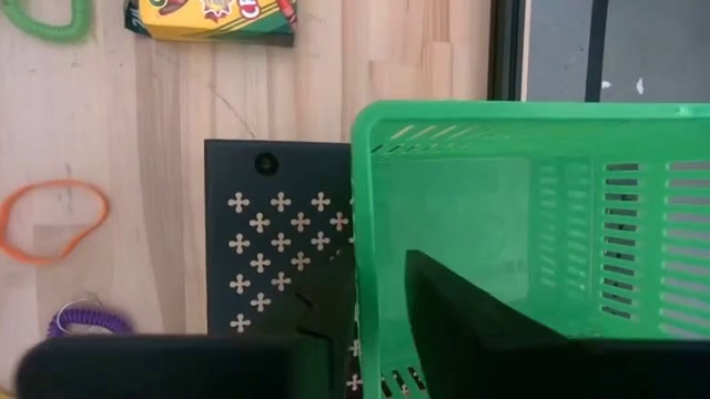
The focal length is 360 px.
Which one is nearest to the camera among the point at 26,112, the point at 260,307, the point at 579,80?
the point at 260,307

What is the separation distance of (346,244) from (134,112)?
19.3cm

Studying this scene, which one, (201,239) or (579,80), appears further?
(579,80)

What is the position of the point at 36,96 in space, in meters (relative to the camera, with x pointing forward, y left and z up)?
(0.230, 0.204, 0.068)

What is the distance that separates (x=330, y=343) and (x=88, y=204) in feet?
0.835

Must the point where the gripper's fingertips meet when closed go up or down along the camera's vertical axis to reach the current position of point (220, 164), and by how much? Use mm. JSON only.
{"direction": "up", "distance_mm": 32}

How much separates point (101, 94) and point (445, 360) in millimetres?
270

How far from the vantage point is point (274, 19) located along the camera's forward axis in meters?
0.237

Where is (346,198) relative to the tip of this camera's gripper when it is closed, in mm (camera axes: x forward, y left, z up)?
(37, 13, 20)

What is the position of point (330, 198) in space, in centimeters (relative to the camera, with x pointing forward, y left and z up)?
(14.5, 0.9, 0.1)

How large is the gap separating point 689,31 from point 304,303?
205.1 centimetres

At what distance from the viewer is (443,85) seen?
301mm

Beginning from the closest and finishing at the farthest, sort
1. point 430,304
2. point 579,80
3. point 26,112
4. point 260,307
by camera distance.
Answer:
point 430,304 < point 260,307 < point 26,112 < point 579,80

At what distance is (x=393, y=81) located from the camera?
0.949 ft

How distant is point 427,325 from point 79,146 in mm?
261

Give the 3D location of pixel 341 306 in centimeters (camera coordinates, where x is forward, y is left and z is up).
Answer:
(7.1, 0.2, -2.1)

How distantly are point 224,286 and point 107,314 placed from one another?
0.173 metres

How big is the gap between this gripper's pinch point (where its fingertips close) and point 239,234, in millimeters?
61

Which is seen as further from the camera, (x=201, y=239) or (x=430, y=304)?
(x=201, y=239)

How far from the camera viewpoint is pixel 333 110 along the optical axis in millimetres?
279

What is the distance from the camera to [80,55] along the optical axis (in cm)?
23.3

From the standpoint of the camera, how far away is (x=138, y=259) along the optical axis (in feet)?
0.831

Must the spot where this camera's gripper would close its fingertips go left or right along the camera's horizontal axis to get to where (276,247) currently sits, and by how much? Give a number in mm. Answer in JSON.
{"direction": "left", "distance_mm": 40}

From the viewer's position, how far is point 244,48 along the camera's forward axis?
25.9 cm

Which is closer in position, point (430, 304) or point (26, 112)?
point (430, 304)

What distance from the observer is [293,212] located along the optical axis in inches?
5.58

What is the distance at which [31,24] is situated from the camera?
0.223m
